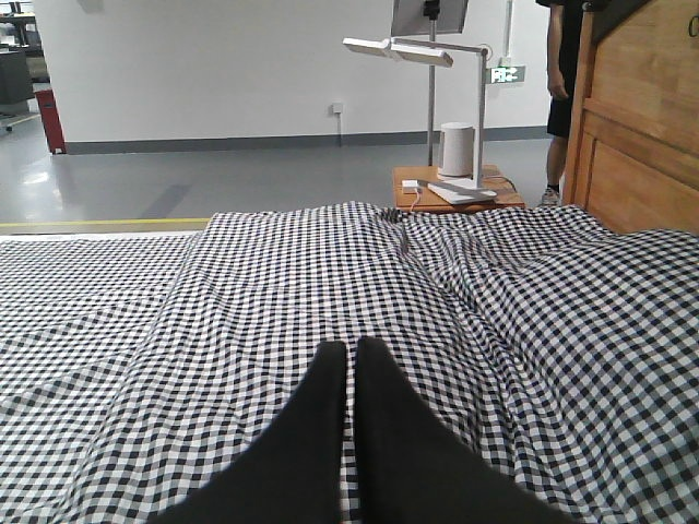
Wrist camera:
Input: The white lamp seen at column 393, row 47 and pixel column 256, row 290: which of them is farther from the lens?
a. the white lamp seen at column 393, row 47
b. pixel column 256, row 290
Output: a
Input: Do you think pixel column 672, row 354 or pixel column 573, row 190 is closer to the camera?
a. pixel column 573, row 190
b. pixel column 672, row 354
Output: b
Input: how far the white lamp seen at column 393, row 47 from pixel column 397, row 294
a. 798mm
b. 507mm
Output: a
